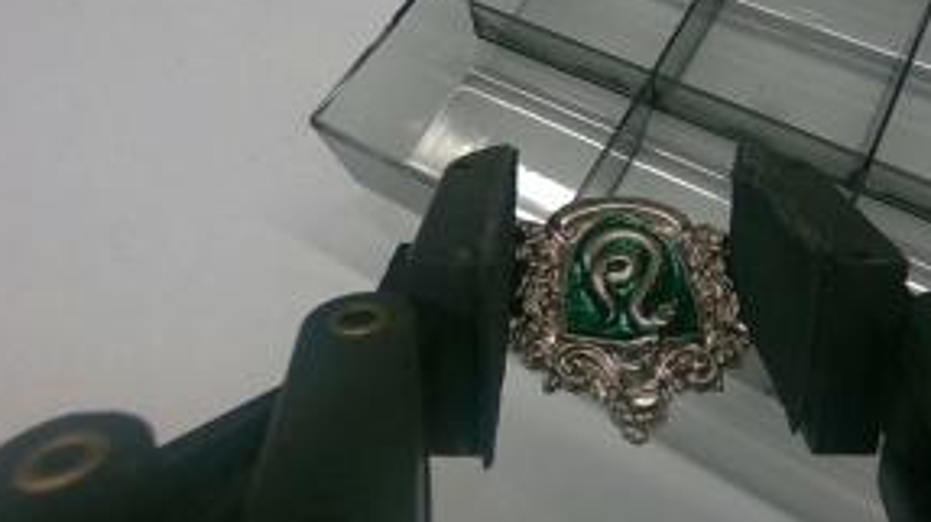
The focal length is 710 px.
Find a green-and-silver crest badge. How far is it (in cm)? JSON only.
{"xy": [627, 332], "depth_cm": 8.9}
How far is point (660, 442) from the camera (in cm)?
16.8
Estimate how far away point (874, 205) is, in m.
0.186
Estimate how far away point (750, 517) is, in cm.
15.8
